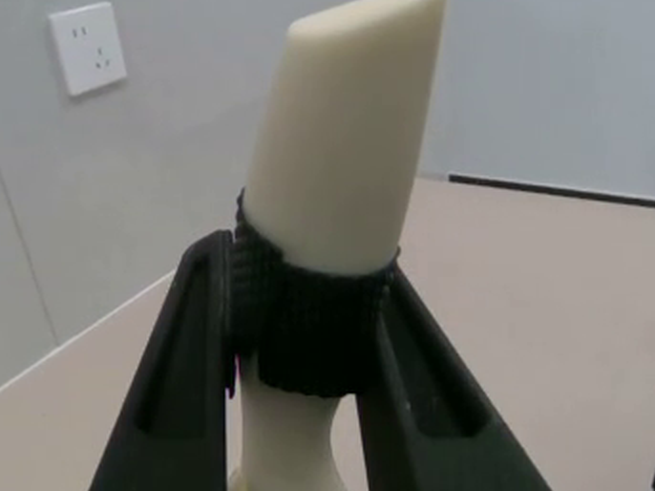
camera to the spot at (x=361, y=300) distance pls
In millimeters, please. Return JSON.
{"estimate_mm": 91}
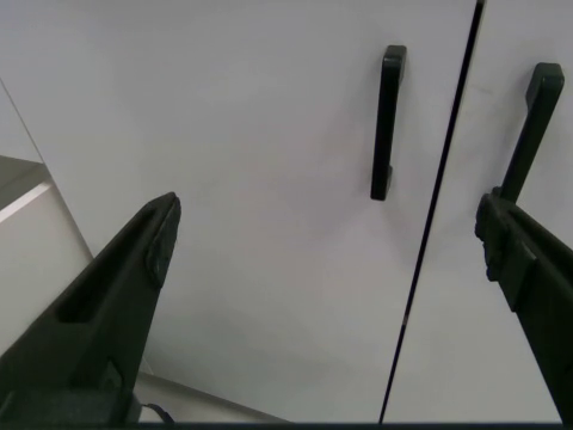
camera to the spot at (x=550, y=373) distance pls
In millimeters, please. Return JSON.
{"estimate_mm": 83}
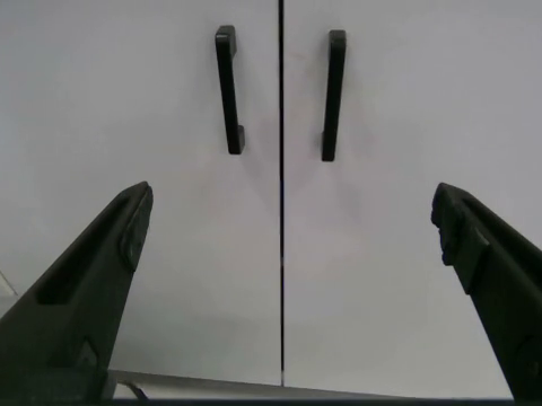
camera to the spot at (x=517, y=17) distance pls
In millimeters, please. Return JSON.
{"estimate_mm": 232}
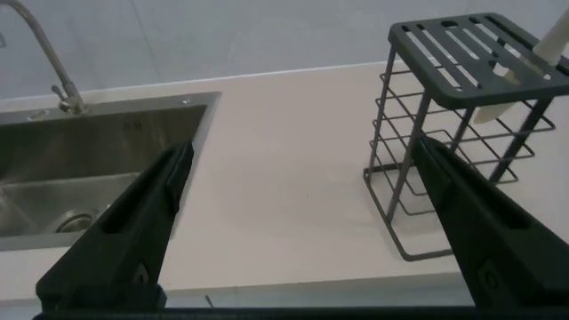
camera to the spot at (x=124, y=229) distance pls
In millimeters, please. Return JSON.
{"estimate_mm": 81}
